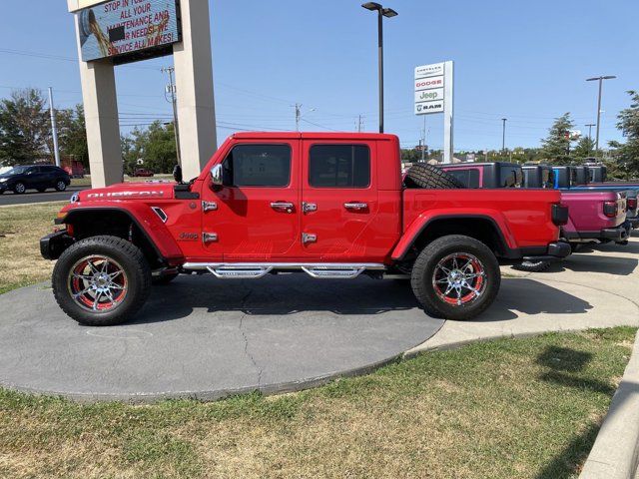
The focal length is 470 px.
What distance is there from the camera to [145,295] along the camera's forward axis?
4.71 meters

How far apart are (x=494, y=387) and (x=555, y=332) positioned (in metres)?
1.57

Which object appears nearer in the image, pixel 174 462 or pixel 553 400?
pixel 174 462

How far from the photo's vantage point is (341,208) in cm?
480

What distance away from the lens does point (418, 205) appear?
191 inches

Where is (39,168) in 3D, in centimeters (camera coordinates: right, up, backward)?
(-1721, 439, -2906)

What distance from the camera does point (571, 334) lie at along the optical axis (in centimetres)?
462

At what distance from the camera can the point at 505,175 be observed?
8.70 meters

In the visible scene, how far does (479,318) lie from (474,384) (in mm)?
1620

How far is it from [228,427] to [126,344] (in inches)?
67.4

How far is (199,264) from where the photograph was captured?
4.90m

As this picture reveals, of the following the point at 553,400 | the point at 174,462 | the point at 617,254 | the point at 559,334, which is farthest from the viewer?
the point at 617,254

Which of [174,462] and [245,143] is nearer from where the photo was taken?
[174,462]

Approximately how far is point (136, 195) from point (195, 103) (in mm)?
9175

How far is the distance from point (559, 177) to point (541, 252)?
6.40 metres

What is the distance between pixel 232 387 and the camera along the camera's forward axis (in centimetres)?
337

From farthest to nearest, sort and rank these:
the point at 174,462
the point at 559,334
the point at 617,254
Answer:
the point at 617,254 > the point at 559,334 > the point at 174,462

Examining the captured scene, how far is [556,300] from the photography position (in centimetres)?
588

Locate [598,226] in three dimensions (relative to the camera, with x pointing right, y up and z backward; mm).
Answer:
(4323, 209, -7328)

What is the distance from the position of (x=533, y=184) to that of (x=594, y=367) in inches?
252

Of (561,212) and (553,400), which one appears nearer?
(553,400)

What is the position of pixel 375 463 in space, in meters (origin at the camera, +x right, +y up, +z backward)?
(0.31, -1.24, -2.62)

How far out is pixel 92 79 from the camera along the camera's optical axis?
54.9ft
